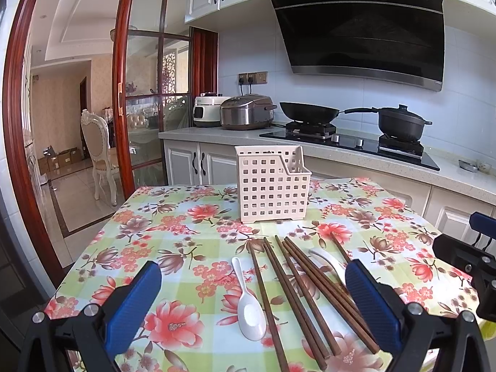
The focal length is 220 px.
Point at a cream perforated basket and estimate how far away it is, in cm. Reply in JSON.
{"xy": [273, 182], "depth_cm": 43.1}
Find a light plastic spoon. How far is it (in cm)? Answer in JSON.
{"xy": [251, 315], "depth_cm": 23.7}
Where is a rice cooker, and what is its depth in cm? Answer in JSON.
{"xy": [207, 105], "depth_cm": 139.5}
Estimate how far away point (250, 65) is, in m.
1.438
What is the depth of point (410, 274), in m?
0.297
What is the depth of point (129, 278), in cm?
29.9
